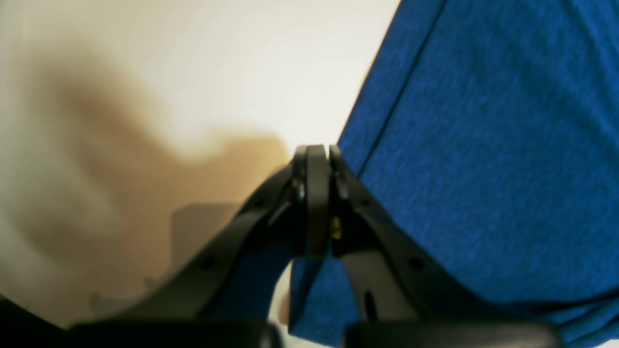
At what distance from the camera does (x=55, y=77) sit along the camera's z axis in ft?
0.534

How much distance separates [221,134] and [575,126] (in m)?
0.186

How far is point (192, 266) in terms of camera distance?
6.2 cm

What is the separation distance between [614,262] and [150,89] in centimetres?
26.8

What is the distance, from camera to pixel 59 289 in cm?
16.2

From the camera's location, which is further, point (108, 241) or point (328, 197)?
point (108, 241)

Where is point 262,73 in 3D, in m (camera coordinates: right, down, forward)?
(-0.025, -0.054, 0.145)

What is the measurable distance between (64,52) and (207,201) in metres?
0.128

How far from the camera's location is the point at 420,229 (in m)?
0.141

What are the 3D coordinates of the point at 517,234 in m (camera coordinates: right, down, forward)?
(0.111, 0.032, 0.138)

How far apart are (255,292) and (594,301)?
7.23 inches

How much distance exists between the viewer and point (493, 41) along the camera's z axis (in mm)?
133

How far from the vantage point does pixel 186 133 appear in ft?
0.494

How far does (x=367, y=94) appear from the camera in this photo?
13.9cm

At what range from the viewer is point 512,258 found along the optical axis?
5.49 inches

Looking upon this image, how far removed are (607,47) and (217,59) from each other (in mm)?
202

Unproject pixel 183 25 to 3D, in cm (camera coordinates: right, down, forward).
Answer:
(-7.1, -8.3, 15.1)

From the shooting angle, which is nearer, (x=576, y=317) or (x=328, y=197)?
(x=328, y=197)

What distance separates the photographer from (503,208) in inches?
5.45

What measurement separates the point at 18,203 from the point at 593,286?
0.336 meters
